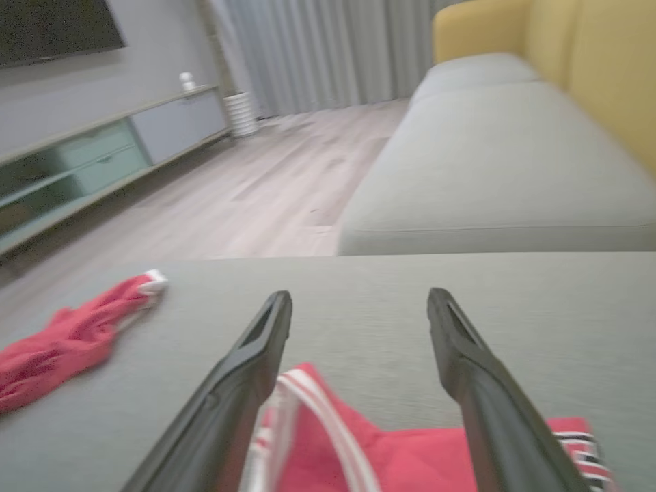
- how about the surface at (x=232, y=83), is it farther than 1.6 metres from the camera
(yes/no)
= Yes.
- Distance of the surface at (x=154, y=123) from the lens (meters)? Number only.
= 2.34
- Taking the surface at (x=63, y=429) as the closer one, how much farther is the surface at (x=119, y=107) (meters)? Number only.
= 2.20
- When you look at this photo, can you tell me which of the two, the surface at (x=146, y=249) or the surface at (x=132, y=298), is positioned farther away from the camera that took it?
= surface at (x=146, y=249)
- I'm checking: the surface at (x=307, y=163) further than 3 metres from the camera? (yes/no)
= No.
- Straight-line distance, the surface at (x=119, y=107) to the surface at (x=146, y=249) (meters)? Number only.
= 1.47
